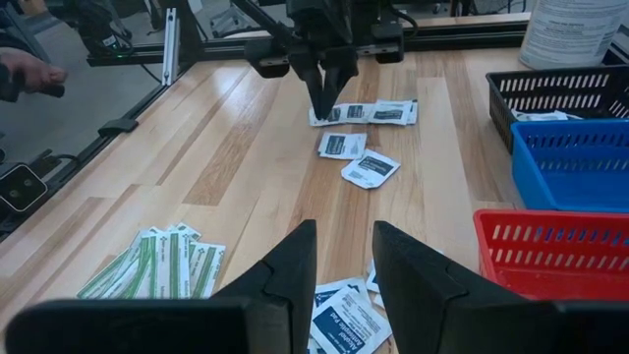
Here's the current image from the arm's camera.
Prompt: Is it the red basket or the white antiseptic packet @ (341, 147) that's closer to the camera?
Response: The red basket.

